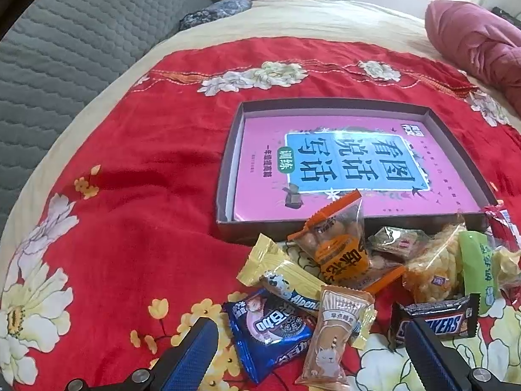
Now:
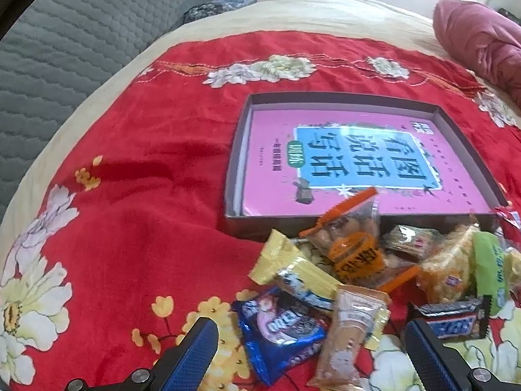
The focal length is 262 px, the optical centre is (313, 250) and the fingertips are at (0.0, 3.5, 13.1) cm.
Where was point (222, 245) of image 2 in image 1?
[213, 249]
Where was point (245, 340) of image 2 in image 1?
[235, 340]
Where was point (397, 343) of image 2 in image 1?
[384, 342]
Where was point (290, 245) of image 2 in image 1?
[276, 248]
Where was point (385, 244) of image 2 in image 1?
[371, 246]
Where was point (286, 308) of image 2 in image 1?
[274, 309]
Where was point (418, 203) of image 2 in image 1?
[406, 205]
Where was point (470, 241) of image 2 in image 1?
[457, 240]
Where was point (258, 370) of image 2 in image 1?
[248, 368]
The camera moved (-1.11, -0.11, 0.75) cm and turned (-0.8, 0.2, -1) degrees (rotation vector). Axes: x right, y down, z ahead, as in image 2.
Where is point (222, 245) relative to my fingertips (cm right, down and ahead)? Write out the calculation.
Match in image 1: (213, 249)
Lens distortion: small
Corrected for the turn = (213, 249) rotated by (0.8, -0.2, 1) degrees = (212, 244)
Shift in x = 212 - 222 = -10 px
Pixels from centre = 212 - 313 = -101 px
Depth = (focal length * move right - pixels from centre * move ahead) / shift = (262 * (-1.11) - (-101) * 0.75) / (-10) = (-290.82 - (-75.75)) / (-10) = -215.07 / (-10) = 21.5 cm
Right of the camera: about -7.8 cm
Down from the camera: about -0.4 cm
Offset = (right, down, depth) - fingertips = (-7.8, -0.4, 21.5) - (0.0, 3.5, 13.1) = (-7.8, -3.9, 8.4) cm
Between the fingers? no
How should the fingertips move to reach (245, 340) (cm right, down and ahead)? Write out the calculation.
Match in image 1: (235, 340)
Lens distortion: too large to triangulate
Estimated depth: about 17.1 cm
Right of the camera: about -4.8 cm
Down from the camera: about 6.3 cm
Offset = (right, down, depth) - fingertips = (-4.8, 6.3, 17.1) - (0.0, 3.5, 13.1) = (-4.8, 2.8, 4.0) cm
Between the fingers? no
